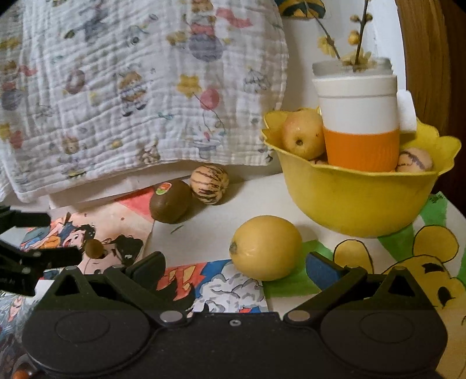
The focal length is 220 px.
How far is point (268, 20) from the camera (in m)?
0.184
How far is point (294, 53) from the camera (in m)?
0.231
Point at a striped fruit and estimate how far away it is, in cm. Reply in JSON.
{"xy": [415, 160], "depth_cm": 15.2}
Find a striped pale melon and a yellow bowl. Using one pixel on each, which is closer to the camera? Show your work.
Striped pale melon: at (209, 188), depth ≈ 27.5 cm
Yellow bowl: at (358, 201), depth ≈ 14.9 cm
Depths: 14.9 < 27.5
Answer: yellow bowl
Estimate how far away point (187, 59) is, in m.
0.207
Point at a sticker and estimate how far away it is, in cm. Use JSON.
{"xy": [163, 188], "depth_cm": 26.6}
